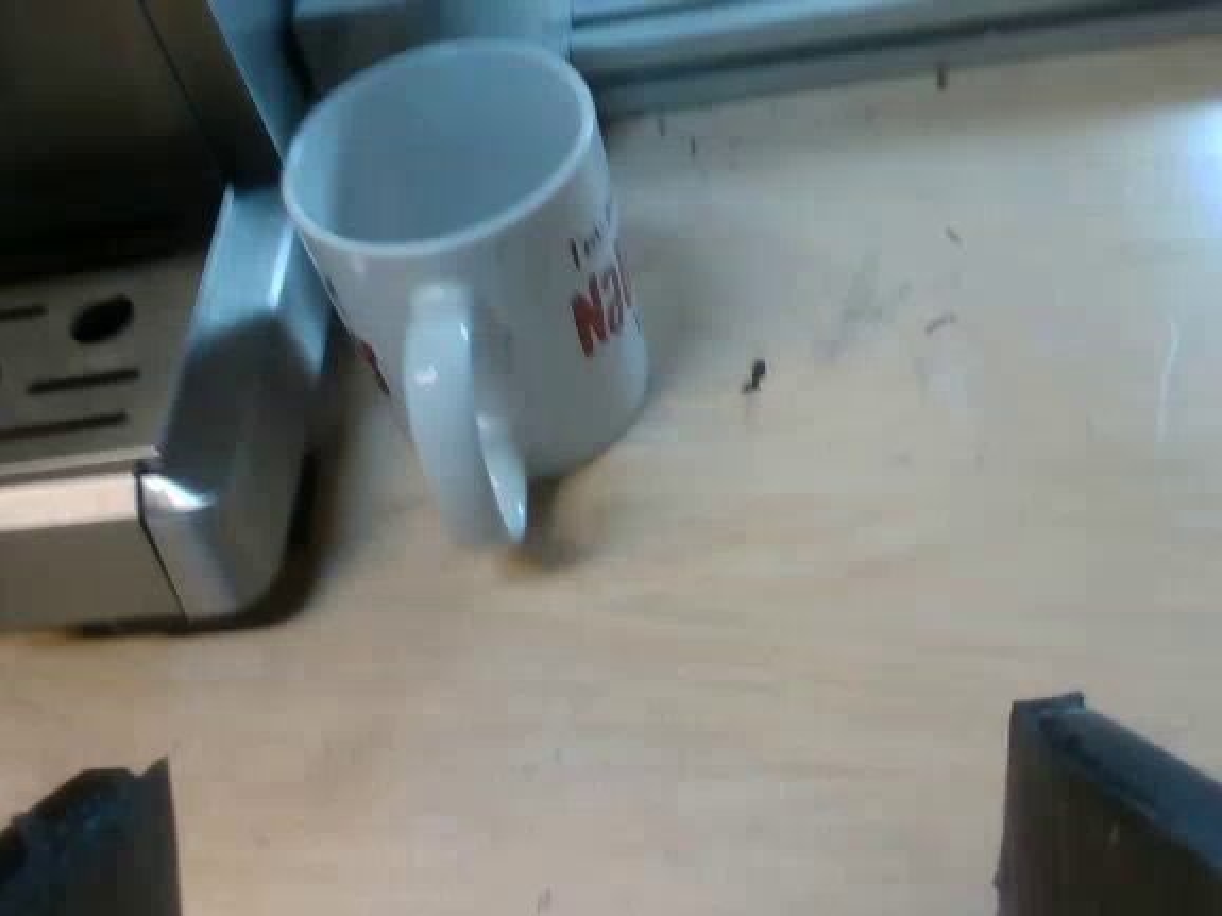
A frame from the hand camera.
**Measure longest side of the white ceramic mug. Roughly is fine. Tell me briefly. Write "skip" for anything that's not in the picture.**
12 centimeters or so.

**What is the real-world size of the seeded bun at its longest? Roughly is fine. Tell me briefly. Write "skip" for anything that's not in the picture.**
skip

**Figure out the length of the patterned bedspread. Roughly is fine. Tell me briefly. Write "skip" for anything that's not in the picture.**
skip

